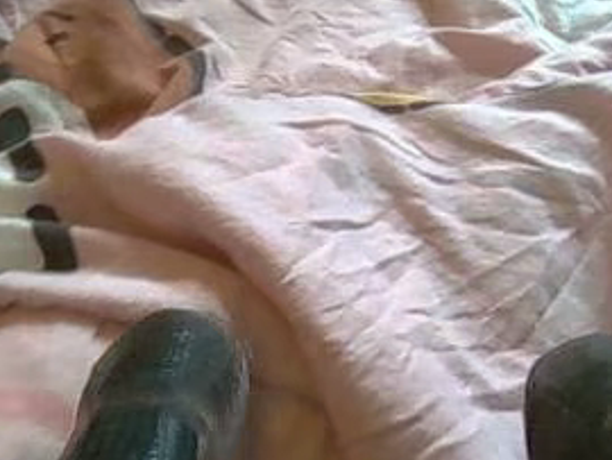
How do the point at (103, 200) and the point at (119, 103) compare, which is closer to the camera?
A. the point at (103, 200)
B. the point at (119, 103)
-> A
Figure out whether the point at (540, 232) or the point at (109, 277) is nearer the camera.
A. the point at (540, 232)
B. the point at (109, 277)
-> B
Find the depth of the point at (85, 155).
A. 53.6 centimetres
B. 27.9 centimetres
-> B
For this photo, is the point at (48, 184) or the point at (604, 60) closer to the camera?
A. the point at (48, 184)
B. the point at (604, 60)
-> A
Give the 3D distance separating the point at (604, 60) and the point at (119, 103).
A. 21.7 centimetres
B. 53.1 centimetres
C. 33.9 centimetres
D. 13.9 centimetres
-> A
